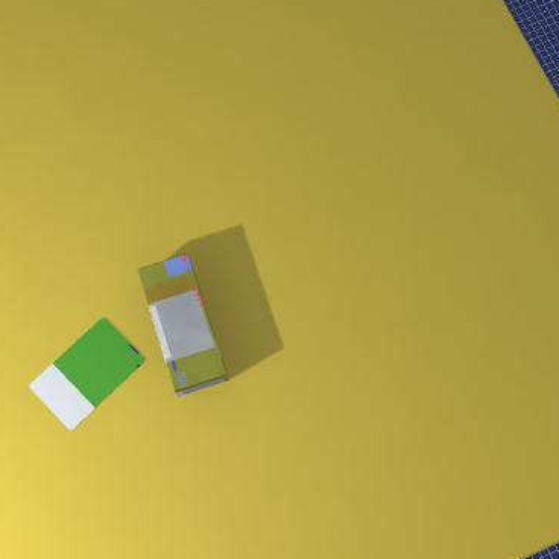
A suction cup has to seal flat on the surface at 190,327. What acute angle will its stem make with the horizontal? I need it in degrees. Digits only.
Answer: 90
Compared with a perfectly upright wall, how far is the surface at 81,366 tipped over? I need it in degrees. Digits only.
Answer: 90
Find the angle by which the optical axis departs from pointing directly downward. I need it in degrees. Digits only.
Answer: 16
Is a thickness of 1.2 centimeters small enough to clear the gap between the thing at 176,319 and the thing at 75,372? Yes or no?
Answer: yes
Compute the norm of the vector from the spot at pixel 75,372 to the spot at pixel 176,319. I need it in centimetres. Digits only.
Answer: 10.2
